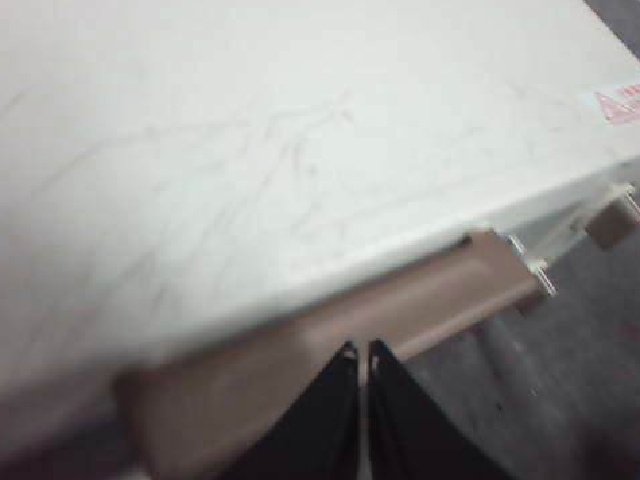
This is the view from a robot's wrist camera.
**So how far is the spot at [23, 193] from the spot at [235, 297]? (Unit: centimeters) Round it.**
They're about 6 centimeters apart.

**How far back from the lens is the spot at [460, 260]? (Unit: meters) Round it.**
It's roughly 0.21 meters from the lens.

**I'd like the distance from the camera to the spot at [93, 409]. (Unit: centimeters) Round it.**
Looks like 16 centimeters.

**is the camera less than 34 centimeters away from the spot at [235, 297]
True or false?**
True

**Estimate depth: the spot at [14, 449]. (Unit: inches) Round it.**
Close to 6 inches.

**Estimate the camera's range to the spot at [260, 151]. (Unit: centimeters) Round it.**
About 19 centimeters from the camera.

